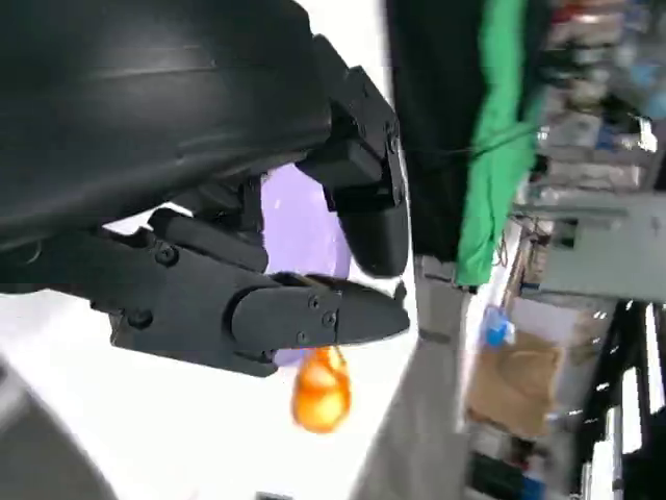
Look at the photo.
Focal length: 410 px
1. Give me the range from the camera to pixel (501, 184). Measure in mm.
948
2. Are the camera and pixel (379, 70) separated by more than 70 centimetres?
no
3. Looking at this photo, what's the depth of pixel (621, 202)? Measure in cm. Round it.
130
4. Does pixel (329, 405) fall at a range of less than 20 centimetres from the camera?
no
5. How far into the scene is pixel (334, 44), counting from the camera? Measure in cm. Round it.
41
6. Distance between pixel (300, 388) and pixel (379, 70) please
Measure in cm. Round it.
39
